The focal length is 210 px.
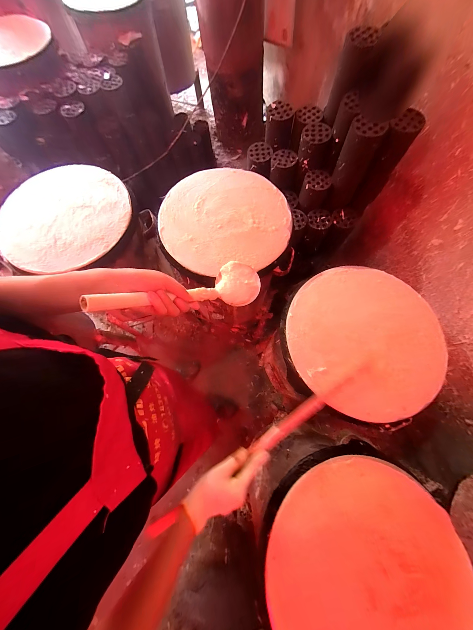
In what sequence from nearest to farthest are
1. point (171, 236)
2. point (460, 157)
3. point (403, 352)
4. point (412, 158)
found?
point (403, 352) < point (171, 236) < point (460, 157) < point (412, 158)

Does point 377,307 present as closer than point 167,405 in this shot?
No

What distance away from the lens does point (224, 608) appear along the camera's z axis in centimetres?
51.0

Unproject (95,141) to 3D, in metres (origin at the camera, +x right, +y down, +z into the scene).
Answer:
(-0.660, -0.812, 0.993)

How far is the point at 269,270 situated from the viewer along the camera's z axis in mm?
593

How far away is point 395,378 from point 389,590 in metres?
0.367

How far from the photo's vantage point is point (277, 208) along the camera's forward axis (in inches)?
24.47

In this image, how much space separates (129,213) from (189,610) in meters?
1.011

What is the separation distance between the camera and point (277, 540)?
1.281 feet

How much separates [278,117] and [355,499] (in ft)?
3.735

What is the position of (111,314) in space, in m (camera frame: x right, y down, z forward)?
(-0.597, -0.001, 1.014)

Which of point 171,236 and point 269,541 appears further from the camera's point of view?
point 171,236

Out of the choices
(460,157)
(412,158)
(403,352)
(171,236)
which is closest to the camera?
(403,352)

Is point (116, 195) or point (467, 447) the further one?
point (467, 447)

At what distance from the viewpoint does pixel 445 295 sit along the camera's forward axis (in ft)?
2.755

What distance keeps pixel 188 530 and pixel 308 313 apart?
18.63 inches

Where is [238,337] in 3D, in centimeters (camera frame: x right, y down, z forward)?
(1.2, 13.9, 130.1)

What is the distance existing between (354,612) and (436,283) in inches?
39.84

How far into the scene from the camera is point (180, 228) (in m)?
0.590

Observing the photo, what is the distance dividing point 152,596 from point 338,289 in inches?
25.09

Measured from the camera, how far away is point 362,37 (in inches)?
24.24

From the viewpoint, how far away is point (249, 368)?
1.267 metres

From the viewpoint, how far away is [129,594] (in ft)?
0.944
